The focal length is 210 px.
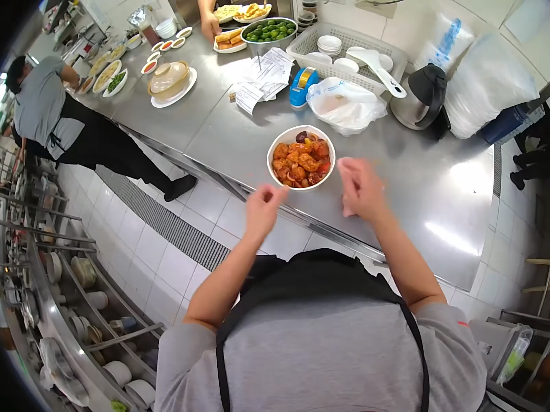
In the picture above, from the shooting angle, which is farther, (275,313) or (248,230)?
(248,230)

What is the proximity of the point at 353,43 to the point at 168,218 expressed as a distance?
64.08 inches

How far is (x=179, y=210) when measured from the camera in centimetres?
151.2

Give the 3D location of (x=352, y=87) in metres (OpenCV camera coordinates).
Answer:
(0.195, -0.312, 0.463)

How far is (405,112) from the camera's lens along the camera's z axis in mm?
436

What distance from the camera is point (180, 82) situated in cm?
56.6

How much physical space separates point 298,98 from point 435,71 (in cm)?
35.6

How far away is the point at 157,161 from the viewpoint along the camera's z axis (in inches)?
60.93

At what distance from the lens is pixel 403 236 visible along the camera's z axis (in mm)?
310

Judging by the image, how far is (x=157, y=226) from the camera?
1.520 meters

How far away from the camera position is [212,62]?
62.1 centimetres

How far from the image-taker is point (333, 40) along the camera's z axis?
0.493 meters

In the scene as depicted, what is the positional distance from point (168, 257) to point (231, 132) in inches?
49.70

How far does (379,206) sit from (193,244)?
1.367 metres

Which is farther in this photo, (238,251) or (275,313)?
(238,251)

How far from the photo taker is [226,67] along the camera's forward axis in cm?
59.0

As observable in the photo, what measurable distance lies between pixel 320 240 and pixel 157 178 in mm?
1266

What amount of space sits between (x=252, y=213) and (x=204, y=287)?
16.2 centimetres

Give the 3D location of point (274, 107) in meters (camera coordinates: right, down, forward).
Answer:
(-0.006, -0.271, 0.540)

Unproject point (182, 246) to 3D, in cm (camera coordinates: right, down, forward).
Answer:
(-68.6, 29.7, 144.7)
